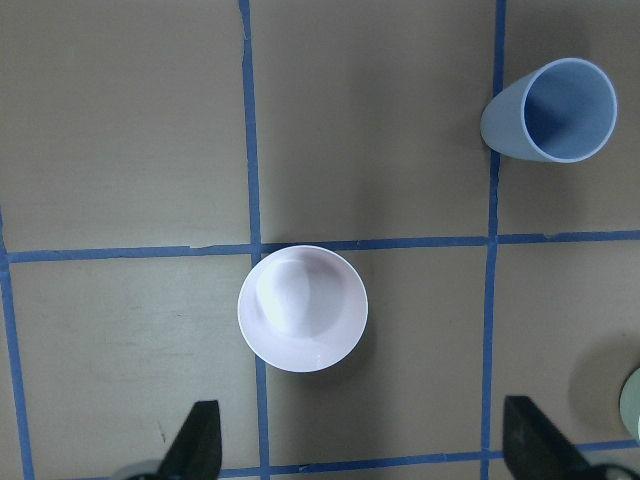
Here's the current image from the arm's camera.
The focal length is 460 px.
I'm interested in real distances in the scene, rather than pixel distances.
distance from the spot at 171,18 to the spot at 272,53 is roughly 10 cm
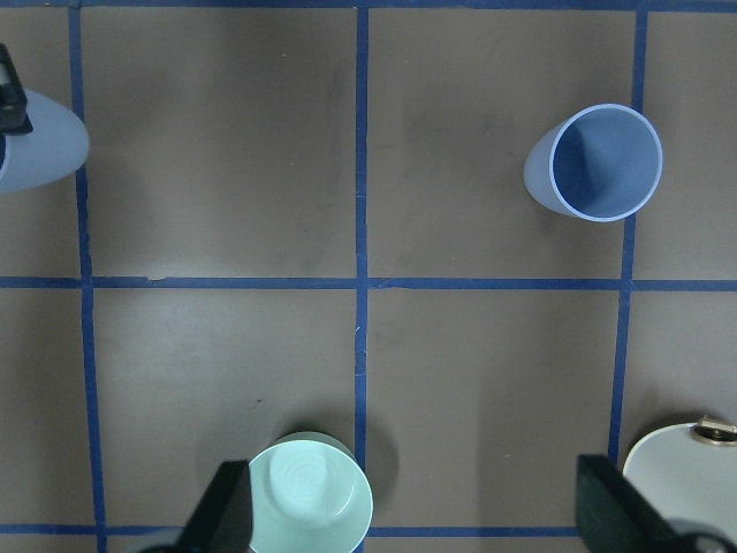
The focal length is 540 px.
distance from the spot at 279,462 to the spot at 437,264 is roughly 23 cm
